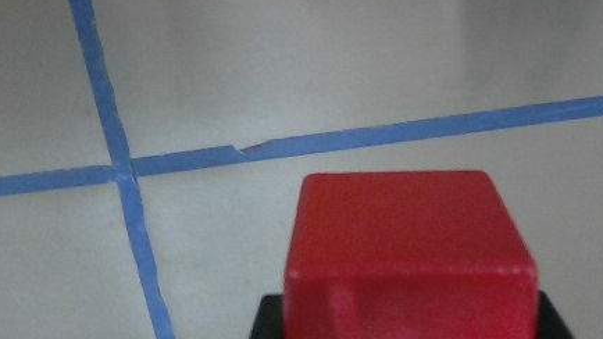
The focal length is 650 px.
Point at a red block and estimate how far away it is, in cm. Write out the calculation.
Pixel: (411, 275)
Edge pixels: (285, 299), (535, 299)
Size in pixels = 535 − 285 = 250 px
Real size ≈ 5.1 cm
Distance = focal length × real size / size in pixels = 650 × 5.1 / 250 = 13.3 cm
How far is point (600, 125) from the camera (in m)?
0.30
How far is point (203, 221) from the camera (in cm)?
31.5
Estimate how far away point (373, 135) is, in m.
0.30
